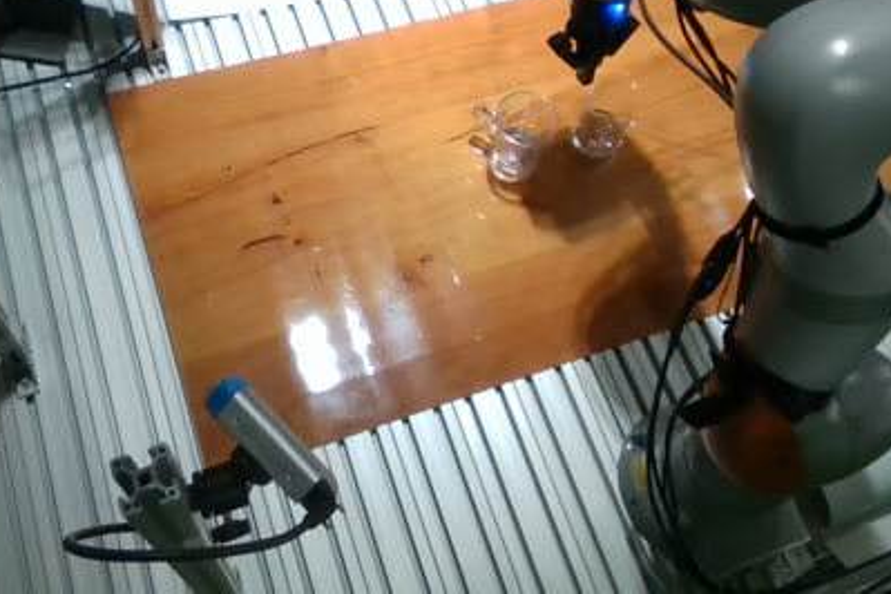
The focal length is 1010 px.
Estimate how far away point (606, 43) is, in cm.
128.6
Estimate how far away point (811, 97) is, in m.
0.753
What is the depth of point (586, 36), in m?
1.267
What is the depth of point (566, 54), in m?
1.272
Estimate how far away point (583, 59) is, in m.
1.298
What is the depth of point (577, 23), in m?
1.245
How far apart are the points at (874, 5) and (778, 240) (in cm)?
21.5
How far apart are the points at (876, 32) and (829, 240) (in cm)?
17.6
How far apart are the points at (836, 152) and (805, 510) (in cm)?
41.1
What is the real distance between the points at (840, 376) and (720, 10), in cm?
34.6
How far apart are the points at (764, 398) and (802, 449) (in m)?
0.063
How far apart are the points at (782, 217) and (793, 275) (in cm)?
6.8
